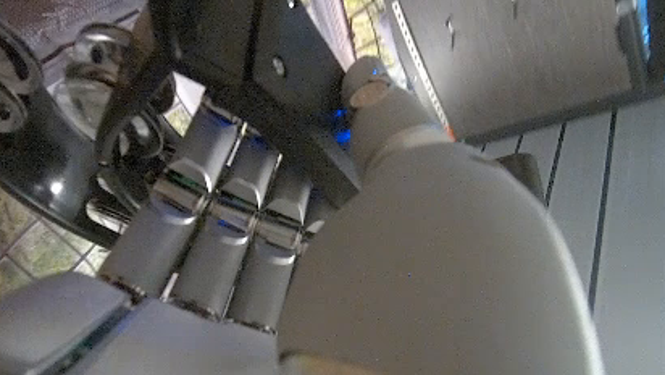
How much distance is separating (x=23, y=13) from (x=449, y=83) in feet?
7.14

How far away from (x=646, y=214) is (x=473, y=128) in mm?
1028

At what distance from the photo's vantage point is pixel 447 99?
7.833ft

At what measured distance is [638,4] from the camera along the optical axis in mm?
1860

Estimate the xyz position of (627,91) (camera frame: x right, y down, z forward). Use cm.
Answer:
(139.3, -40.4, 204.3)

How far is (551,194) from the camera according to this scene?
6.070ft

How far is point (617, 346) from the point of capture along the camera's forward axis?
4.007ft

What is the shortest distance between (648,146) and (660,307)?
31.89 inches

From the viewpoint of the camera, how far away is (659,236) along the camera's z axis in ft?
4.81

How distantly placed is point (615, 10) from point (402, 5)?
3.045 feet

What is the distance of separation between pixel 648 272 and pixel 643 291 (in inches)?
3.19

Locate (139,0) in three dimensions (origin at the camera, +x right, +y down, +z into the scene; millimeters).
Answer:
(-318, -279, 585)

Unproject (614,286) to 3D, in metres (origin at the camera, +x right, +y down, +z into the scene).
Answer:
(0.964, 0.332, 1.380)

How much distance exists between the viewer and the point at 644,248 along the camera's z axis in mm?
1454

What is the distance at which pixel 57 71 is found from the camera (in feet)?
1.54

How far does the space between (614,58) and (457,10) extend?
2.438 ft

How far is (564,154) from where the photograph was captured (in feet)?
6.64

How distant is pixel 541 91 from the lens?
2.17m
